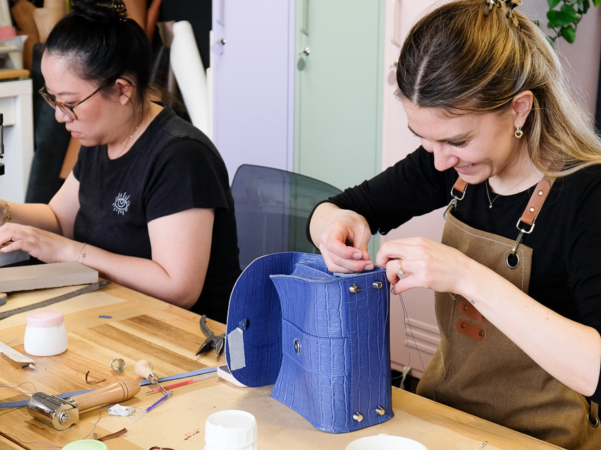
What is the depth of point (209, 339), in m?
1.591
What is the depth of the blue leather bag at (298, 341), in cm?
132.0
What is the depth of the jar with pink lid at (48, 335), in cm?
157.2
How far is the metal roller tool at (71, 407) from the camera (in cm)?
131.9
